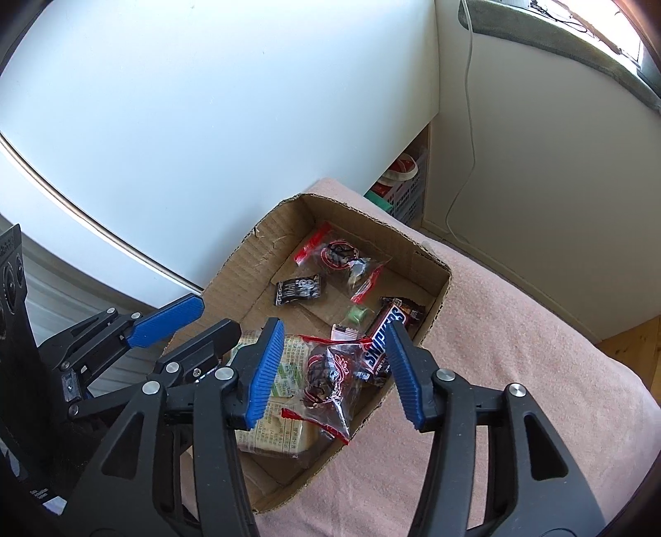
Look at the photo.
What's the distance from my viewpoint to the spot at pixel (399, 294), in centimetres? No need to be exact. 23
The pink cloth at (516, 351) — depth, in centimetres? No need to be exact. 18
Any idea how far the spot at pixel (467, 175) is from the pink cloth at (516, 351), in centimetres? No need to be exact. 54
Could you work out the distance between the spot at pixel (399, 294) and the spot at pixel (373, 396), in centimetres? No need to be exact. 9
Looking at this photo, is the spot at pixel (446, 85) farther from the camera than the spot at pixel (374, 437)? (yes/no) yes
